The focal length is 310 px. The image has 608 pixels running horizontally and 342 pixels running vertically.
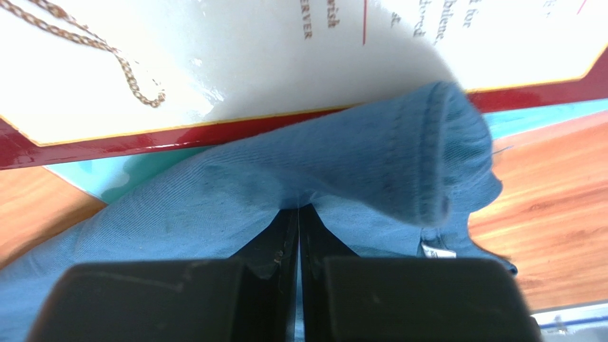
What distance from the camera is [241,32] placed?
8.4 cm

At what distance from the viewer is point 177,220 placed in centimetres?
13.9

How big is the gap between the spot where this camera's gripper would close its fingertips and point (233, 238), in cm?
3.8

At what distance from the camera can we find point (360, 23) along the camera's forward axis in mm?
84

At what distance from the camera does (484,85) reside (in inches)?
3.99

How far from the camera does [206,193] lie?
125 mm

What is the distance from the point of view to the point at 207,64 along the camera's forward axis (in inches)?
3.60

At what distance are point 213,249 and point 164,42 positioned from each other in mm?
111

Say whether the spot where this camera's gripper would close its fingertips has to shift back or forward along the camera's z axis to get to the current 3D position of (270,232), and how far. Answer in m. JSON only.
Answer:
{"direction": "back", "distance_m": 0.049}

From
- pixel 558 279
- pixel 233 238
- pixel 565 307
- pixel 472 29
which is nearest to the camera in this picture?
pixel 472 29

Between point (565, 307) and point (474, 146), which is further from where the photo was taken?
point (565, 307)

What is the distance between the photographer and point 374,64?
9.4cm

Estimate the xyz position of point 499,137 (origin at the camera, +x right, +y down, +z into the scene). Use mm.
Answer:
(79, -13, 120)

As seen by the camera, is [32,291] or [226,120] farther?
[32,291]

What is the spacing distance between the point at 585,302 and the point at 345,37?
41.0 centimetres

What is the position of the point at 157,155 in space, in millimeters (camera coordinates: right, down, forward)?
(-57, -6, 122)

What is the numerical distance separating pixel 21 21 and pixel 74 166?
0.062 metres

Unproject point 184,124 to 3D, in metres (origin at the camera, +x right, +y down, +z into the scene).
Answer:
(-0.041, -0.016, 0.109)

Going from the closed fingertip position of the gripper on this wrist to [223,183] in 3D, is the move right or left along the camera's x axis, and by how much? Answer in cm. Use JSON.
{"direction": "left", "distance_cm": 3.0}

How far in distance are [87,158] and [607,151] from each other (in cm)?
21.5

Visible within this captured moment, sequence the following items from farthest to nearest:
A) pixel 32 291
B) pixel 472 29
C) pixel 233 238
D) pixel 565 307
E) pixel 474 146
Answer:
pixel 565 307 → pixel 32 291 → pixel 233 238 → pixel 474 146 → pixel 472 29

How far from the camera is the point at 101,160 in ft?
0.403

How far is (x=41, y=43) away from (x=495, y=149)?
0.160m

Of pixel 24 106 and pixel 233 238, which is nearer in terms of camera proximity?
pixel 24 106

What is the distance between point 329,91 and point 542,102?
7.6cm

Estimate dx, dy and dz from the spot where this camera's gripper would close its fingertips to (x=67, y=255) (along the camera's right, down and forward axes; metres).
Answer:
(-0.120, 0.027, 0.008)

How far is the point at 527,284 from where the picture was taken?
266 mm
